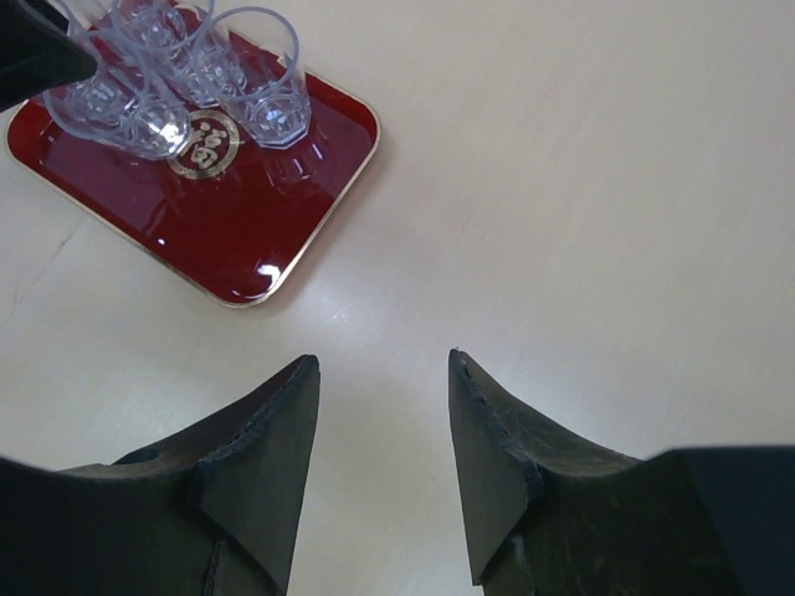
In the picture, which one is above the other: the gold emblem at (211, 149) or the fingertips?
The gold emblem at (211, 149) appears above the fingertips in the picture.

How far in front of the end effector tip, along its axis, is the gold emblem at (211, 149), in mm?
230mm in the pointing direction.

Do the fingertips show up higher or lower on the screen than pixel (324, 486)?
In the image, the fingertips appear higher than pixel (324, 486).

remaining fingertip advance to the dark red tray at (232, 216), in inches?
Approximately 7.2in.

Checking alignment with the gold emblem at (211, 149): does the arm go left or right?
I'd say left.

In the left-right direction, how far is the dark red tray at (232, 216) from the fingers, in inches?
Around 4.3in to the left.

